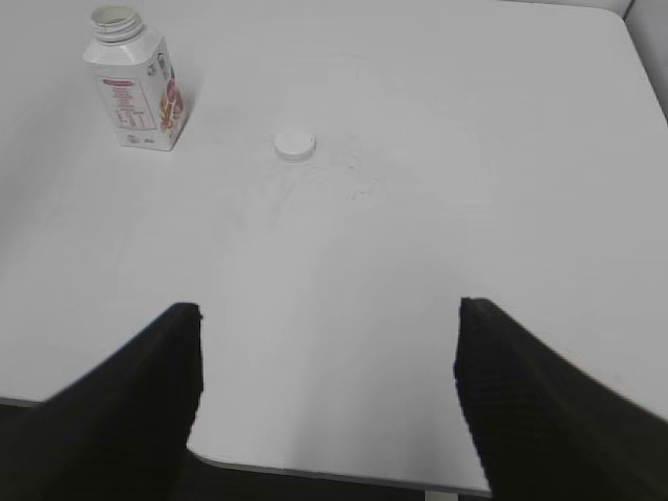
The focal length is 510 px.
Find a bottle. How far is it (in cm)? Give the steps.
Position in the image: (126, 56)
Edges: (98, 89), (171, 68)
Span in pixels = sqrt((171 - 98)^2 + (89 - 68)^2) = 76 px
True span: about 6.3 cm
Distance = focal length * true span / span in pixels = 510 * 6.3 / 76 = 42.3 cm
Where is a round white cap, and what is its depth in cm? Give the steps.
Position in the image: (295, 146)
Edges: (275, 147), (315, 147)
Span in pixels = 315 - 275 = 40 px
True span: about 3.9 cm
Distance = focal length * true span / span in pixels = 510 * 3.9 / 40 = 49.7 cm
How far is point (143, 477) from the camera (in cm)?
8.7
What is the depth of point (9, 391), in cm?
34.6
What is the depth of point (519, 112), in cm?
53.7
